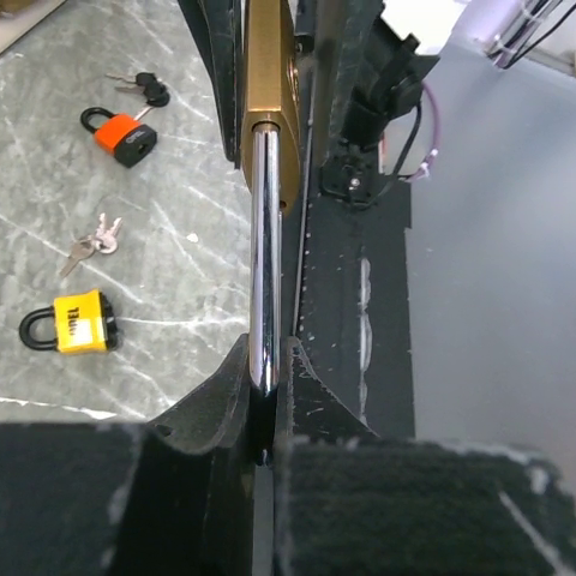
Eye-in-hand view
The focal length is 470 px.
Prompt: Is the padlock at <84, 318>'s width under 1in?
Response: no

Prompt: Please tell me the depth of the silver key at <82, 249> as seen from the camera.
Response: approx. 16.1in

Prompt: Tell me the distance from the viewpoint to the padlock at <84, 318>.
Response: approx. 14.1in

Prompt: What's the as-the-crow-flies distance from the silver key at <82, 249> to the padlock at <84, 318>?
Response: approx. 3.2in

